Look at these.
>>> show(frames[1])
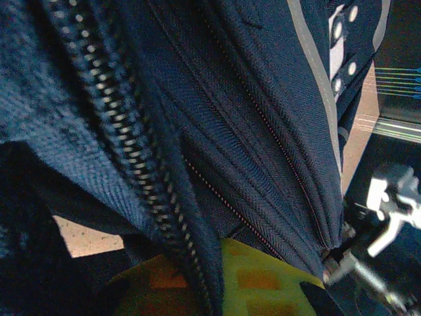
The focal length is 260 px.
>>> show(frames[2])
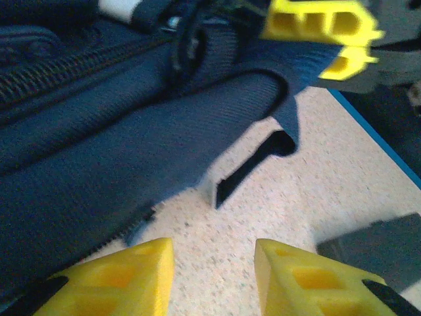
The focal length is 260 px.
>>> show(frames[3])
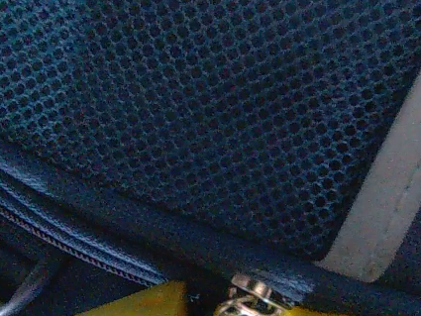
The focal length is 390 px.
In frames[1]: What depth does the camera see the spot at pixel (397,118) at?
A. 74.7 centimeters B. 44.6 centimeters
A. 74.7 centimeters
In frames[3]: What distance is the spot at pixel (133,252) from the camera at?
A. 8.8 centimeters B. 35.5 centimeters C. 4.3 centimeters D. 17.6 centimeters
A. 8.8 centimeters
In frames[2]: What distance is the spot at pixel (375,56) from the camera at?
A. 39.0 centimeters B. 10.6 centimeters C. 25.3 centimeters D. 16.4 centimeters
B. 10.6 centimeters
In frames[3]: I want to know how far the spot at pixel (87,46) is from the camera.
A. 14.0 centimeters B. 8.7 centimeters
B. 8.7 centimeters
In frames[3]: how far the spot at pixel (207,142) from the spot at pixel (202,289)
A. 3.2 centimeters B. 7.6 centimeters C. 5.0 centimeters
A. 3.2 centimeters
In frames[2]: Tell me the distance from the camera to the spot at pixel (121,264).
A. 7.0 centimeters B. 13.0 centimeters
A. 7.0 centimeters
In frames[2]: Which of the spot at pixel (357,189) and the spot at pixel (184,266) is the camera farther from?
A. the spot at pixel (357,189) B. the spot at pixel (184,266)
A. the spot at pixel (357,189)
